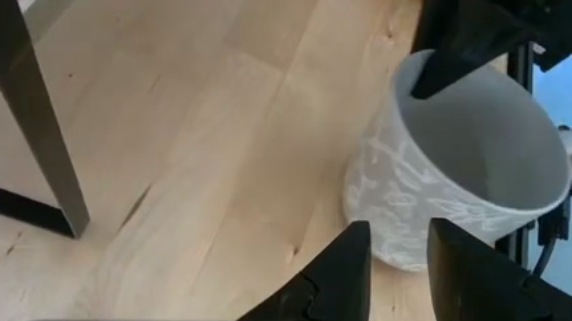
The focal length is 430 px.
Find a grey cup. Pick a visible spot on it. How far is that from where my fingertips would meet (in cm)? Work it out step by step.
Where the fingertips would meet: at (390, 243), depth ≈ 11.0 cm
Grey cup: at (466, 158), depth ≈ 26.4 cm
Forward = object depth − fingertip depth = 26.4 − 11.0 = 15.4 cm
Right of the fingertips ≈ 6.1 cm
Down from the fingertips ≈ -2.5 cm
Total distance = √(forward² + right² + down²) = √(15.4² + 6.1² + (-2.5)²) = 16.8 cm
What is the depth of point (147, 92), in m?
0.246
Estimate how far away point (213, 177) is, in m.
0.245
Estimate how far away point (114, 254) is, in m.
0.208
